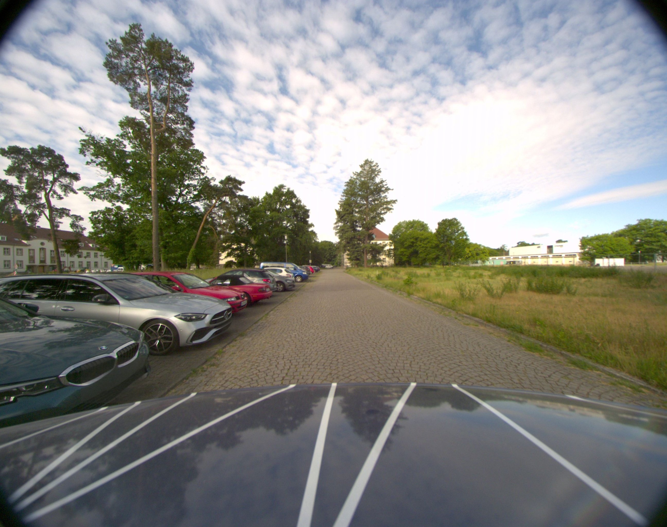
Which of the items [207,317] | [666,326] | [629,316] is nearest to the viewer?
[207,317]

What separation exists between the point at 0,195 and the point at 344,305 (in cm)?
5611

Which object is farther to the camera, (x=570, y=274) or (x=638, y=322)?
(x=570, y=274)

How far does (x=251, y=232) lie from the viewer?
2499 inches

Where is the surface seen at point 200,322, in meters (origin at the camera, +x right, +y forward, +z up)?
(-2.55, 4.44, -1.07)

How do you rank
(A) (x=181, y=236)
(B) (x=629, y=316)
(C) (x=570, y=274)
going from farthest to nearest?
(A) (x=181, y=236) > (C) (x=570, y=274) > (B) (x=629, y=316)

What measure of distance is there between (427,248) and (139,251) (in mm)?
73558

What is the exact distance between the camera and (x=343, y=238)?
6412 cm

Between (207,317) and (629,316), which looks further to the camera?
(629,316)

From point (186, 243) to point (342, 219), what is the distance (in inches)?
1457

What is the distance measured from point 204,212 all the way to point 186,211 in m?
7.12

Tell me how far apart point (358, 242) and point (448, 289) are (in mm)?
52939

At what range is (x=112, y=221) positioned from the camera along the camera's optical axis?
56.3 meters

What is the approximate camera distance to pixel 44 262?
7855 centimetres

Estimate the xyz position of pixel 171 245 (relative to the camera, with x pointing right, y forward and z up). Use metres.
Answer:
(-29.95, 43.04, 3.75)

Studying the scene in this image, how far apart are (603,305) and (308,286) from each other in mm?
15859

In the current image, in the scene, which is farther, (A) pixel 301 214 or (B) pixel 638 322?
(A) pixel 301 214

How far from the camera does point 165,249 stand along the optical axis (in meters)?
41.5

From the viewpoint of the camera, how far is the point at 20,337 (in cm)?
263

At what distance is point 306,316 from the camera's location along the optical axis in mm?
7809

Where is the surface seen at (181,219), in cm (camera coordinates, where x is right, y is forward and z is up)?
(-2867, 4381, 876)

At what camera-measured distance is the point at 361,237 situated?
60.3 meters

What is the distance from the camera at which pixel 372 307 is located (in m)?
8.69
